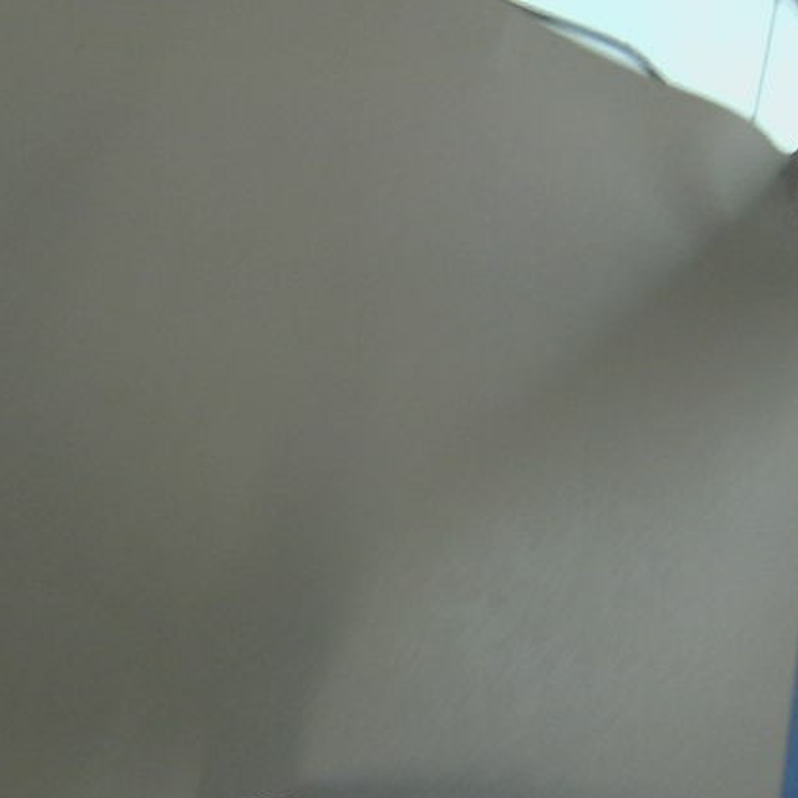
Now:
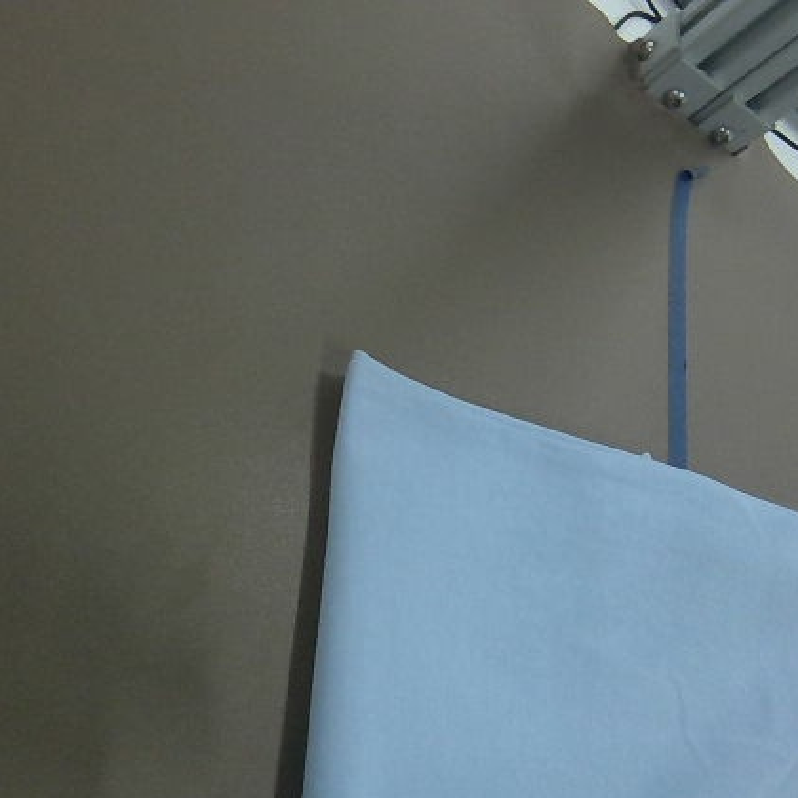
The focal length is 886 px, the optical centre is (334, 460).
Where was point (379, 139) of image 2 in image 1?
[420, 298]
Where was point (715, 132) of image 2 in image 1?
out of view
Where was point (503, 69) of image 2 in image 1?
[605, 201]
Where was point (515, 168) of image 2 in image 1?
[605, 320]
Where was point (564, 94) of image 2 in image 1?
[689, 224]
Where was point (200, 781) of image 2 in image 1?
out of view
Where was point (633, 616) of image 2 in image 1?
out of view
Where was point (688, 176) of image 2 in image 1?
out of view
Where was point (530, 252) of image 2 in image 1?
[613, 424]
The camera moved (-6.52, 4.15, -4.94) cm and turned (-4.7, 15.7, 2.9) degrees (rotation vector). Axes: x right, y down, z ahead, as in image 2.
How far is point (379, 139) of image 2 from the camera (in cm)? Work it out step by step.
Same point in image 1: (420, 298)
Lens distortion: small
With the camera's turn undone = (420, 298) rotated by (4.7, -15.7, -2.9) degrees = (164, 221)
Disparity in x = 164 − 379 = -215 px
Pixels from centre = 164 − 334 = -170 px
Depth = (focal length × move right − pixels from centre × move ahead) / disparity = (886 × (-6.52) − (-170) × (-4.94)) / (-215) = (-5776.72 − 839.8) / (-215) = -6616.52 / (-215) = 30.8 cm
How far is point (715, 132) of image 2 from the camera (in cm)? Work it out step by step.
Same point in image 1: out of view, so can't triangulate
Estimated depth ≈ 41.2 cm
